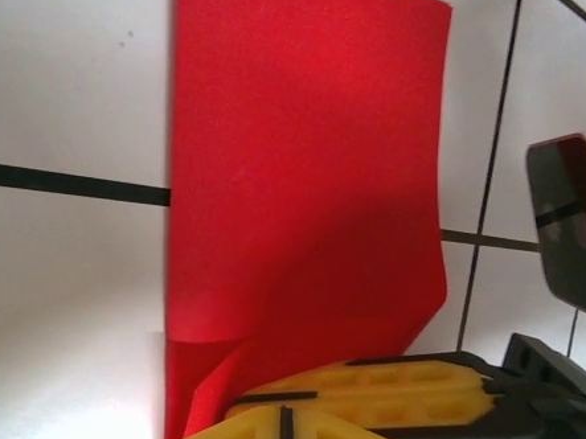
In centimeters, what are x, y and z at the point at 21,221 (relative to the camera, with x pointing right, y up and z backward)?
(-5.2, 0.0, -9.8)

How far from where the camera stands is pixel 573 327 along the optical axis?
26.2cm

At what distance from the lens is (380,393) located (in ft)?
0.415

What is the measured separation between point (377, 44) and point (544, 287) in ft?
0.481

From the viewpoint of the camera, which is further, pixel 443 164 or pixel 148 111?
pixel 443 164

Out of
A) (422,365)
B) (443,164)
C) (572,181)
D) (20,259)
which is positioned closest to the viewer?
(20,259)

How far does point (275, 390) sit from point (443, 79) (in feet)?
0.365

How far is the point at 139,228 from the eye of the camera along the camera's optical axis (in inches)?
4.44

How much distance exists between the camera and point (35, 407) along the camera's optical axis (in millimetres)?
103

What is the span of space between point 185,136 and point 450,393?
0.280 feet

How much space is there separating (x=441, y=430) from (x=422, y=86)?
0.105m

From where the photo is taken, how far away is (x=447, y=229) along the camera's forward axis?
18.4 centimetres

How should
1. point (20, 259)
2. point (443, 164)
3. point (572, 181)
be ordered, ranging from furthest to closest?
point (443, 164), point (572, 181), point (20, 259)

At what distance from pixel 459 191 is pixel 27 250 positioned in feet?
0.462

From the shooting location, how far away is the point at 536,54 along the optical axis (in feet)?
0.678

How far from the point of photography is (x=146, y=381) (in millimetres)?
118

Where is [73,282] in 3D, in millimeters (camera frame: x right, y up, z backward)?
(-45, -13, -105)

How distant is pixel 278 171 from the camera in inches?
5.30

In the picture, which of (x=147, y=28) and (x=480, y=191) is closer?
(x=147, y=28)

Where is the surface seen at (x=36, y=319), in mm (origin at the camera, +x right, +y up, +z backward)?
(-51, -20, -101)

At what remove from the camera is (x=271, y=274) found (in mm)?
137

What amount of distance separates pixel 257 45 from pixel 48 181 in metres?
0.058

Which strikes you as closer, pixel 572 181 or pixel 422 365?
pixel 572 181
